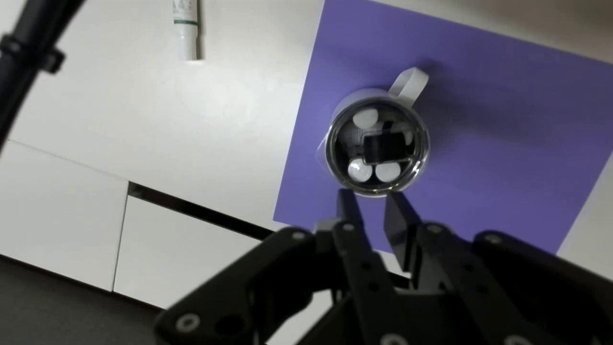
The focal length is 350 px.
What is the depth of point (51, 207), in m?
0.462
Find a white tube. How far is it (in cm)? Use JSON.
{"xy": [187, 40], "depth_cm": 35.7}
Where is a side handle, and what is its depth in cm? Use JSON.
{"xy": [409, 86], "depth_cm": 28.4}
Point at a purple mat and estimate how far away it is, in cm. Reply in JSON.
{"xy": [507, 153], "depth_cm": 37.3}
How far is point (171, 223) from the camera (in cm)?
44.8
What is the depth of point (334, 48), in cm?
35.7
